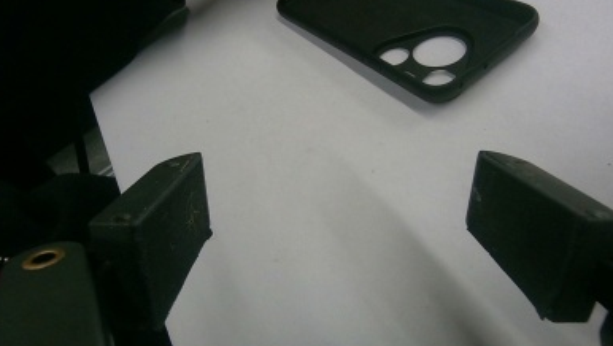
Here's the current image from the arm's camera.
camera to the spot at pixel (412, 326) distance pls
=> 12.4 centimeters.
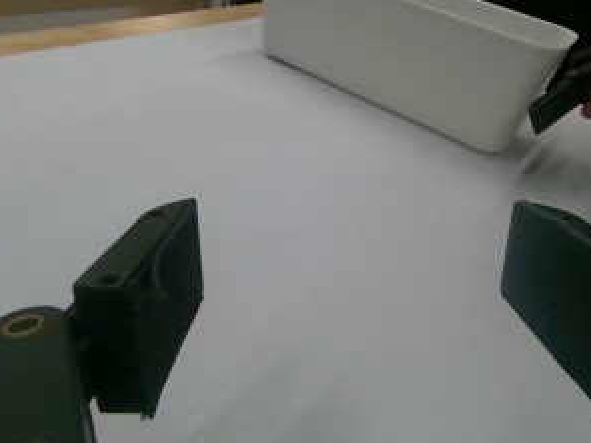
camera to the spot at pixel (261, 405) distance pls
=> 17.0 centimeters.
